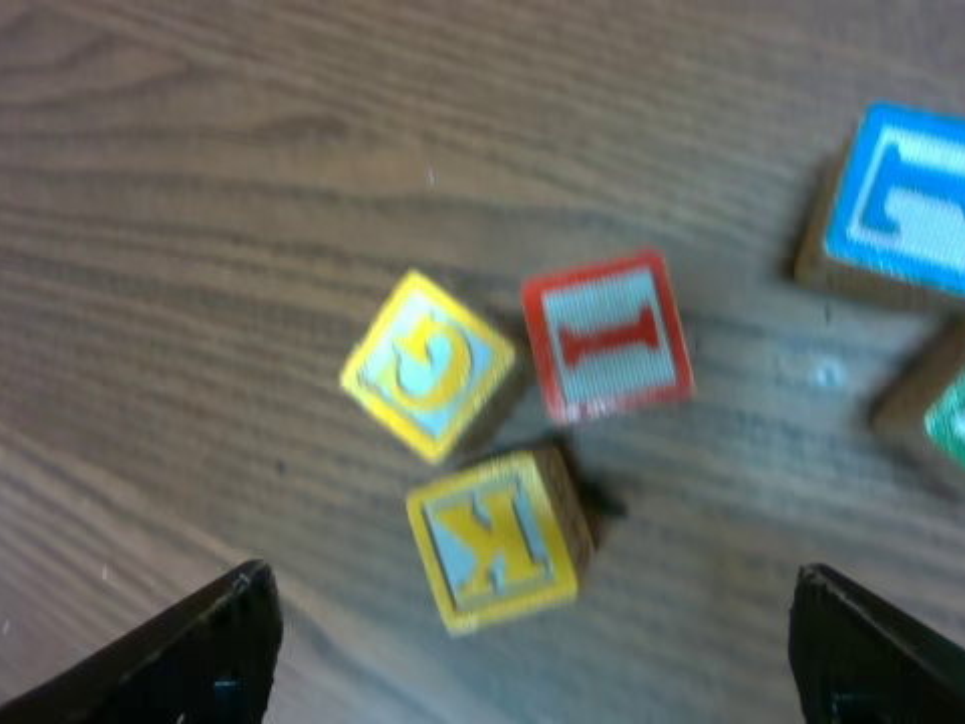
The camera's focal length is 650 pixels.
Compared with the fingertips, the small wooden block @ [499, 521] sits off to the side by 0.6 centimetres to the left.
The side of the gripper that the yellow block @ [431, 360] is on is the left.
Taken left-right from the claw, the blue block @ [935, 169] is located 7.4 centimetres to the right.
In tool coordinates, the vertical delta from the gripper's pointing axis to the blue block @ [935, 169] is 5.3 centimetres up.
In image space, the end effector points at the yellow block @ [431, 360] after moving up.
